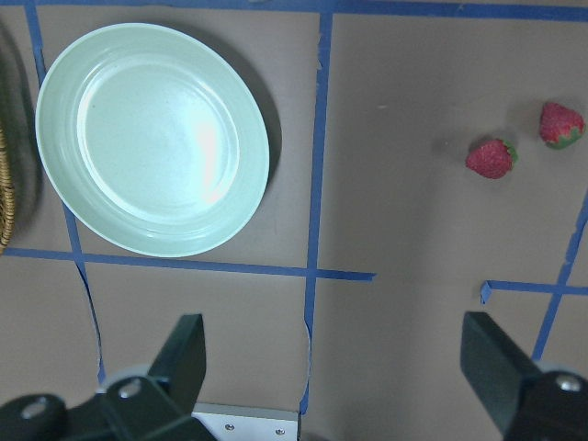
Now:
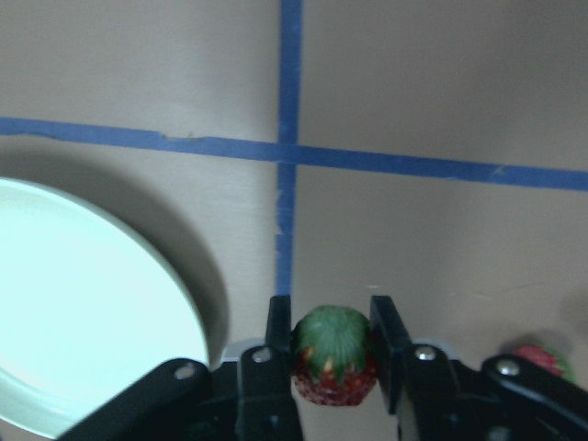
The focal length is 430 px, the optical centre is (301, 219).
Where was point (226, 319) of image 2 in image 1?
[281, 143]
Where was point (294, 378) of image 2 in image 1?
moved
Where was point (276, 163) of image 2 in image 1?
[319, 13]
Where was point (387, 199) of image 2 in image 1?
[391, 35]
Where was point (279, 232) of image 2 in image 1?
[320, 67]
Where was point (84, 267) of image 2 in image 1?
[184, 104]
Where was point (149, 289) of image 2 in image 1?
[230, 116]
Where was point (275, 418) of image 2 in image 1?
on the gripper
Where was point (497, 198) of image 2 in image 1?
[460, 29]
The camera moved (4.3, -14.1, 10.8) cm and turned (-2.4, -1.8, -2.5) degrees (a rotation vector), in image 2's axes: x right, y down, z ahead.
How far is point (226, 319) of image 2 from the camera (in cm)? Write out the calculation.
Match in image 1: (281, 143)
Lens distortion: small
Corrected for the turn = (281, 143) rotated by (2.4, 1.8, 2.5) degrees = (298, 124)
Disparity in y = 124 - 319 = -195 px
Pixels from centre = 124 - 219 = -95 px
Depth = (focal length * move down - pixels from centre * move ahead) / disparity = (430 * (-14.1) - (-95) * 10.8) / (-195) = (-6063 - (-1026)) / (-195) = -5037 / (-195) = 25.8 cm
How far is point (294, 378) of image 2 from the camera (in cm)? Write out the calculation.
Match in image 1: it moved, so can't triangulate
Depth: about 13.4 cm
